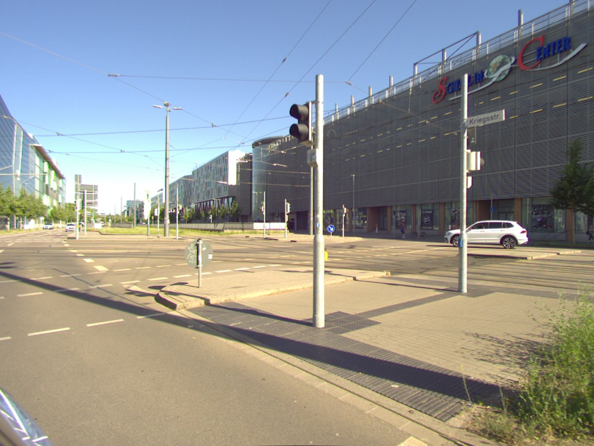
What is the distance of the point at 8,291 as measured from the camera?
8264 mm

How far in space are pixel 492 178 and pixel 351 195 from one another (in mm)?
27908

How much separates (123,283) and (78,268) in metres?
4.26

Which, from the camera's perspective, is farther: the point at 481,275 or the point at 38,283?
the point at 481,275

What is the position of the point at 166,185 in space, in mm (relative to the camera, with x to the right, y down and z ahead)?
(-12680, -3561, 36200)

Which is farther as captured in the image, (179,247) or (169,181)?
(169,181)

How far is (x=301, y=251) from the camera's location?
20.5 metres

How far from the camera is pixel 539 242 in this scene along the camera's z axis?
2093 cm

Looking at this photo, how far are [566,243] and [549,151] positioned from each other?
12044 mm

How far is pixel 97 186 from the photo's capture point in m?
38.3

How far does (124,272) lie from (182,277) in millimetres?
2103

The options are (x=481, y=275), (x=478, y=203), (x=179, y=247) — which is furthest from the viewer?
(x=478, y=203)

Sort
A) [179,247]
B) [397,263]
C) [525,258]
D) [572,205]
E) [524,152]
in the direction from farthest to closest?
[524,152] > [572,205] > [179,247] > [525,258] > [397,263]

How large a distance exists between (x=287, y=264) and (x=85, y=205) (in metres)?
32.3

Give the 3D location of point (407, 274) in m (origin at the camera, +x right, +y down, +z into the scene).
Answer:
(3.15, 1.42, 10.48)

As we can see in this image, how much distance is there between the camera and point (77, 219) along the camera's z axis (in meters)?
32.5

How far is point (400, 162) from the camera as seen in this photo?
189ft

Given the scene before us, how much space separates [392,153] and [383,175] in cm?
397

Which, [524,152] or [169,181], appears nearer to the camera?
[169,181]

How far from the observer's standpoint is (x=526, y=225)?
832 inches

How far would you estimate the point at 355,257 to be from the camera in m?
16.6

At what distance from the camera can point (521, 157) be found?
4118 cm

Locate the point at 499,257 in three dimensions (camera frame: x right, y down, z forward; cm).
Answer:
(887, 148, 1607)
